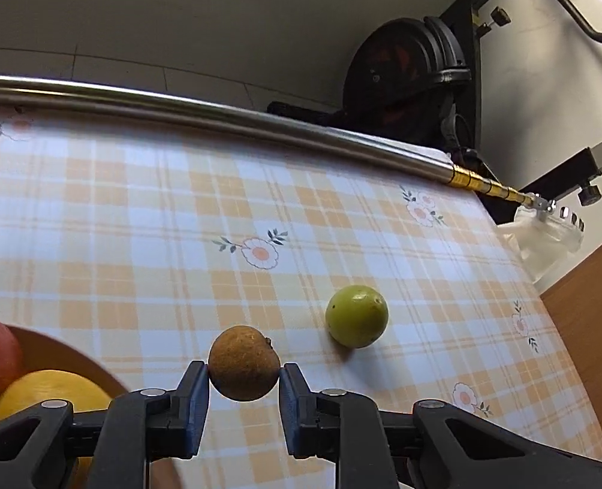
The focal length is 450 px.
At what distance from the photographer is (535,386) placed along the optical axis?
0.42m

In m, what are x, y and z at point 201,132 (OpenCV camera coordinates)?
(-0.095, -0.109, 0.419)

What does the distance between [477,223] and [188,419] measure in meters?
0.55

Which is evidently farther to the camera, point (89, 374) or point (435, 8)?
point (435, 8)

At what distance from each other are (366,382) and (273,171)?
0.714ft

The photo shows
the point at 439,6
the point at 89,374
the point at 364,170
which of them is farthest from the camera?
the point at 439,6

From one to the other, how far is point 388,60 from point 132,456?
56.04 inches

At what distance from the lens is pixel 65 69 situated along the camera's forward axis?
1170 mm

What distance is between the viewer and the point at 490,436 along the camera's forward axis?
0.260ft

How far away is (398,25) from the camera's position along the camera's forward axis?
1.28 meters

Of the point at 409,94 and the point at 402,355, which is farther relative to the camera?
the point at 409,94

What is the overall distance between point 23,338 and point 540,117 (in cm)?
138.5

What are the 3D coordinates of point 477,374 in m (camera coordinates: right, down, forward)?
(0.169, 0.119, 0.389)

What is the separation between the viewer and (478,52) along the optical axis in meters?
1.07

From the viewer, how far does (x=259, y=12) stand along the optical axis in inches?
51.62

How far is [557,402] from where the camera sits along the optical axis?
427 millimetres

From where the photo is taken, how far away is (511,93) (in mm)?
1263
